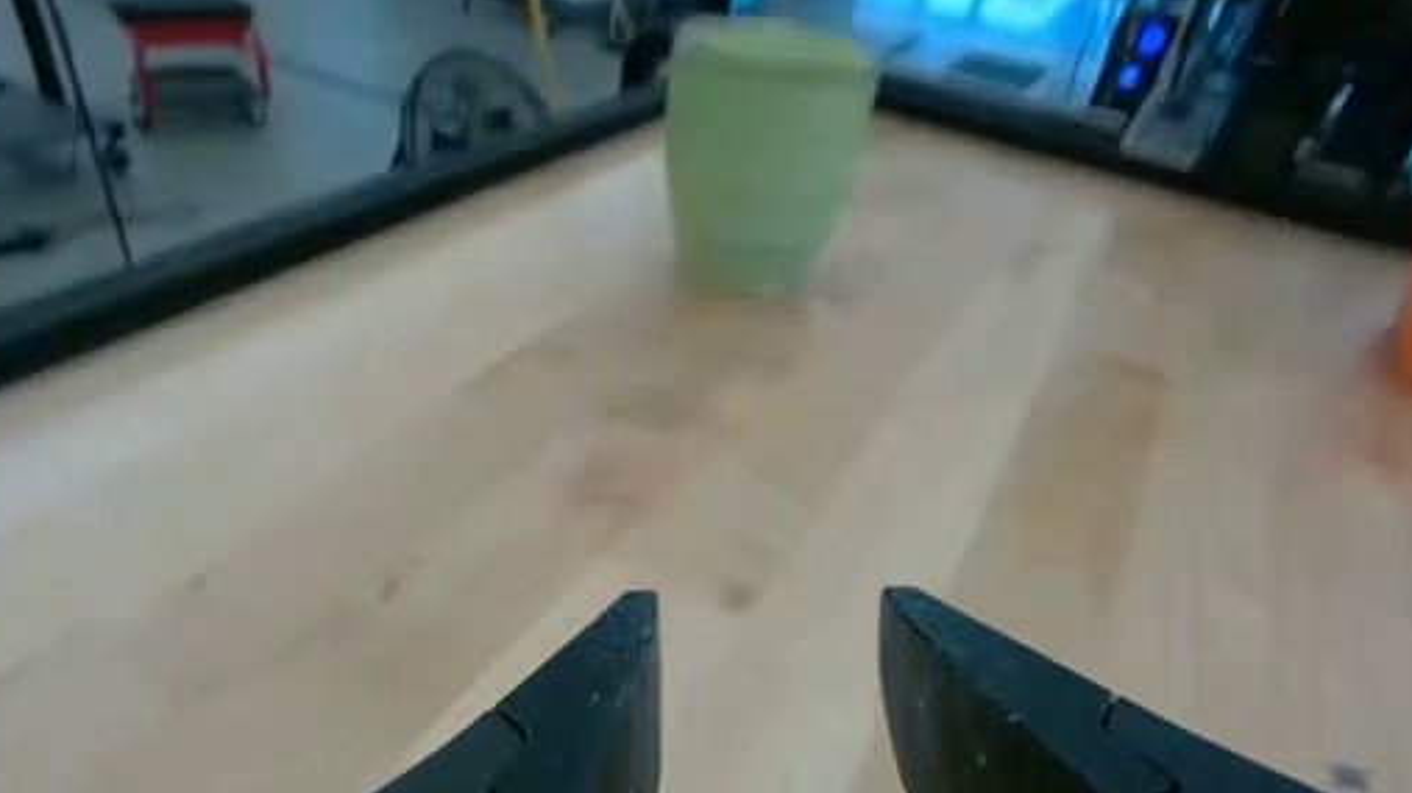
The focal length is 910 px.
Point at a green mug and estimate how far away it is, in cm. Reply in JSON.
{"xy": [770, 79], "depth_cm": 34.6}
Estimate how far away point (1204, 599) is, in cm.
28.4
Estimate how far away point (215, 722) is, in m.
0.21
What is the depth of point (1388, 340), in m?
0.46
